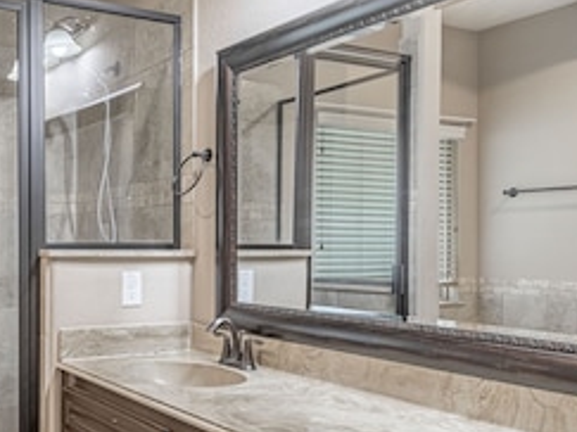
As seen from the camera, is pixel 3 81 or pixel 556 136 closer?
pixel 556 136

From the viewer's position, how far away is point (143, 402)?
173cm

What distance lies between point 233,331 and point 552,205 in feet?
3.36

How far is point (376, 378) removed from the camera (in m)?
1.90

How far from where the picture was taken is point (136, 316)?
239 centimetres

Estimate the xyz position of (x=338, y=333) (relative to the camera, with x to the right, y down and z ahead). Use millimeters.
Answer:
(122, 335, 1999)

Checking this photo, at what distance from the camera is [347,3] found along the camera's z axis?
78.9 inches

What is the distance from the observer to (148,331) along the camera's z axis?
2.41 metres

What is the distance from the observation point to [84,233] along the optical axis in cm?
244

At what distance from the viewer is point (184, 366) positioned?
2.25 metres

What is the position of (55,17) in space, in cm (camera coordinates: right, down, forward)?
(-83, -71, 234)

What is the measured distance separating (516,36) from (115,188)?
58.3 inches

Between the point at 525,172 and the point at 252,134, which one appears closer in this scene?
the point at 525,172

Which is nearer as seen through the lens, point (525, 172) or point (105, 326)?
point (525, 172)

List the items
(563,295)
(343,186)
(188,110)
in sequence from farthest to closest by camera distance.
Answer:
(188,110)
(343,186)
(563,295)

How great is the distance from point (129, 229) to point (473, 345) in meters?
1.36

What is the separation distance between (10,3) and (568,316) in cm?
188

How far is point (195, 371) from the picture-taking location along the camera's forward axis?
2.25 meters

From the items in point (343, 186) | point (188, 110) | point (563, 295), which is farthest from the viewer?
point (188, 110)

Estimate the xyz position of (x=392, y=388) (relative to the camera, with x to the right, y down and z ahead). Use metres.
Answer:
(0.25, 0.45, 1.86)

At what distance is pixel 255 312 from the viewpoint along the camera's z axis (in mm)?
2280

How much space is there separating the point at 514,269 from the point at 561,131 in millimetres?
310

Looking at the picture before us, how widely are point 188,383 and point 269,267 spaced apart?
0.48 m
